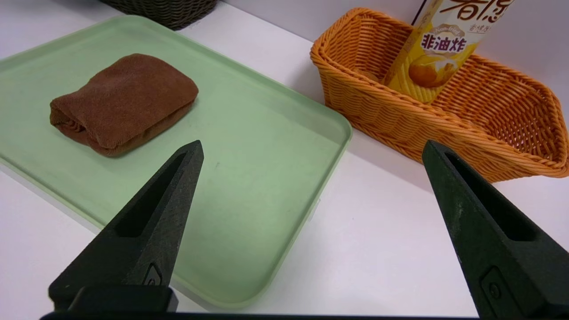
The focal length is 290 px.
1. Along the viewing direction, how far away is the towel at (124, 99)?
26.5 centimetres
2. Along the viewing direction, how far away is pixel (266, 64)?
44.0 centimetres
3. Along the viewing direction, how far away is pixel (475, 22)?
27.2 centimetres
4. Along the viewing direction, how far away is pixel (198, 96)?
36.2 centimetres
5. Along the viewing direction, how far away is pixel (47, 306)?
20.3 centimetres
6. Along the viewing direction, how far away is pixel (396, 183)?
33.7 centimetres
